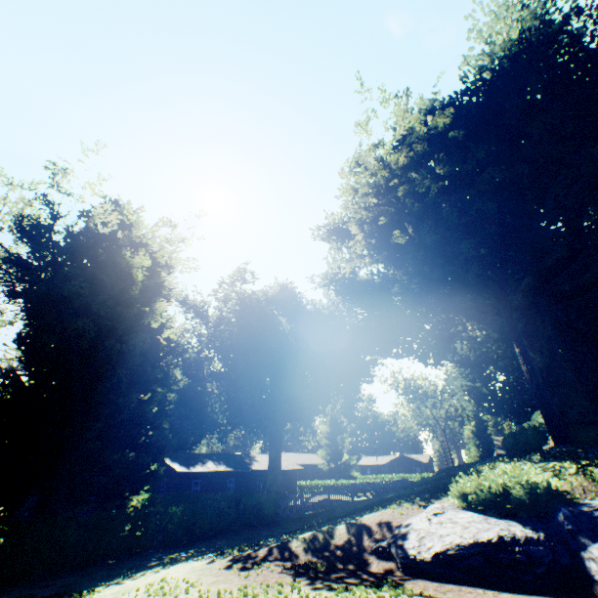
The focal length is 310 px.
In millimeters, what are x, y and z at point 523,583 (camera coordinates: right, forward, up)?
(4841, 6733, -6145)

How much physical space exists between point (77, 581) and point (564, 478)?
16.8 metres

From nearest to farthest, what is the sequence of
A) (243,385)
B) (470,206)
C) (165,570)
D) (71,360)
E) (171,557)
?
(165,570), (171,557), (71,360), (470,206), (243,385)

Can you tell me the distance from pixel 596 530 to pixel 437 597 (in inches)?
164

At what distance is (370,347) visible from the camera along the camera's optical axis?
27.7m

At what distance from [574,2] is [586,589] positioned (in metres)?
24.5

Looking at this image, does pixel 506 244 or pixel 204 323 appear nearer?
pixel 506 244

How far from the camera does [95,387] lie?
61.0 feet

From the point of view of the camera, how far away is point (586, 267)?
2627 centimetres

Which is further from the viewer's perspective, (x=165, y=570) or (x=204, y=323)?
(x=204, y=323)

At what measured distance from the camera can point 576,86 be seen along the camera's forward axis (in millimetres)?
17670

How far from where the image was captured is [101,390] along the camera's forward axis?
18.5 metres

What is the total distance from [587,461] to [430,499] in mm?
5245

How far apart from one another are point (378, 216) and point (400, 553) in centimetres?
2372

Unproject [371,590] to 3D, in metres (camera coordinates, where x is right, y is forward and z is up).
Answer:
(1.62, 6.96, -6.49)

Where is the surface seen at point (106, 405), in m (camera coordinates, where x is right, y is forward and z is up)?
(-12.11, 19.74, -6.72)

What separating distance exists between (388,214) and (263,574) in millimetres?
23687

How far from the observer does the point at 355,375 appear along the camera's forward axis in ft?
114

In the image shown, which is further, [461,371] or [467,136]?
[461,371]

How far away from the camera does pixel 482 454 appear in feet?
196

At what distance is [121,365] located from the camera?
21.9 meters

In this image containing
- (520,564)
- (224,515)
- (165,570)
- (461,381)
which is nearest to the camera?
(520,564)

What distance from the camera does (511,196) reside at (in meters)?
22.8
